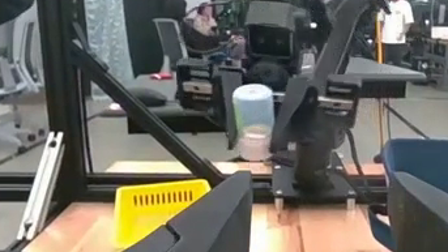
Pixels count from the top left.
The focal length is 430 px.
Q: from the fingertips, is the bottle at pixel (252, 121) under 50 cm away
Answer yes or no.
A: yes
